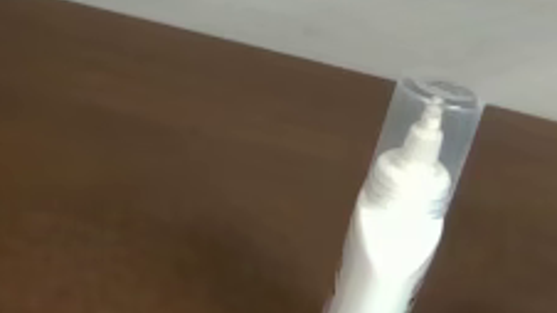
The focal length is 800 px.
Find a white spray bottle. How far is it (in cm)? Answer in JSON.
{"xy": [432, 119], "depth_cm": 25.7}
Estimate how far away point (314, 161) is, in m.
0.497
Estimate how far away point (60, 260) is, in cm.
36.7
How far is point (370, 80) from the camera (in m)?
0.622
